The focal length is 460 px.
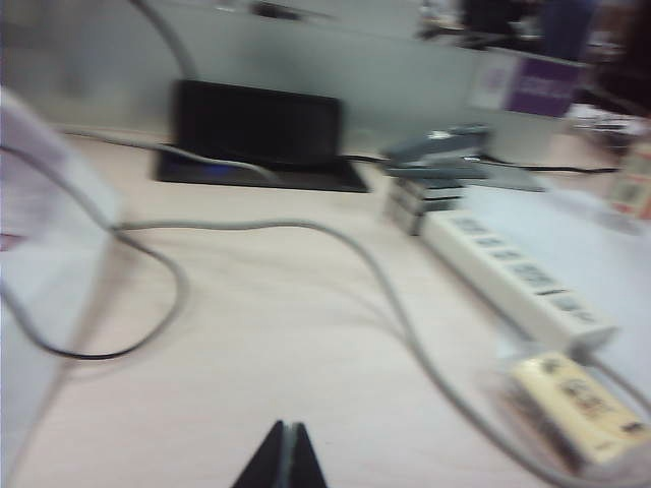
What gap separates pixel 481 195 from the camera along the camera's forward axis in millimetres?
644

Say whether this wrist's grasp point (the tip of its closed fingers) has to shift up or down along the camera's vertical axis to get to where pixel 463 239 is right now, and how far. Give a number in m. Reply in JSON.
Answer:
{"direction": "up", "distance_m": 0.043}

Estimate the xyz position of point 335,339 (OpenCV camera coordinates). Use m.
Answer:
(0.001, 0.070, 0.343)

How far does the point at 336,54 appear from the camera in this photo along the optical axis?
62.6 centimetres

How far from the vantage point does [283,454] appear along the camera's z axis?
90mm

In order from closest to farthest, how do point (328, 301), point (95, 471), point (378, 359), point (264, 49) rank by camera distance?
point (95, 471) → point (378, 359) → point (328, 301) → point (264, 49)

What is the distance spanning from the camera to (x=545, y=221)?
60.8 centimetres

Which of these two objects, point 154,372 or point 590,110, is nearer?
point 154,372

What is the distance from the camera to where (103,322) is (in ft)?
1.032

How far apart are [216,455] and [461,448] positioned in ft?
0.474

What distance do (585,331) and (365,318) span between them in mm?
165

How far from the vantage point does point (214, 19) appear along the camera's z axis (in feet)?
1.866

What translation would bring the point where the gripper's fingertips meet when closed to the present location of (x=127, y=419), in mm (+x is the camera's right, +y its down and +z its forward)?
(-105, 59, 163)

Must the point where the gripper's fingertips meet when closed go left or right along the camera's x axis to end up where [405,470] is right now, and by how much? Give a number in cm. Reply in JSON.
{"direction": "right", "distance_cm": 4.9}

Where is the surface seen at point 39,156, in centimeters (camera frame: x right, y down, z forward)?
(-24.2, -7.3, 38.1)

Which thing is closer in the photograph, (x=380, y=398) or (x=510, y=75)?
(x=380, y=398)

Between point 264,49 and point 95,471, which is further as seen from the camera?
point 264,49

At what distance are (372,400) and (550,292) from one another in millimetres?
186

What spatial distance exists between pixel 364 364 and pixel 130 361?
6.05 inches

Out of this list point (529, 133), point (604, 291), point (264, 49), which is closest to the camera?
point (604, 291)

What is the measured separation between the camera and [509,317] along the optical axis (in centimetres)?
40.5

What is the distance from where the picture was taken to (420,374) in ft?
1.076

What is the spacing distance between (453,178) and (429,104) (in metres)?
0.231

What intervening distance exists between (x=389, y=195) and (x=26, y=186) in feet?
1.149

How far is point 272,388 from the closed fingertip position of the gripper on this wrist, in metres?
0.208

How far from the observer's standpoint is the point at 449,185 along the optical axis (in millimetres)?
501

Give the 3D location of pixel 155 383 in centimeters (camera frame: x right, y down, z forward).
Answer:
(-10.8, 8.4, 28.1)
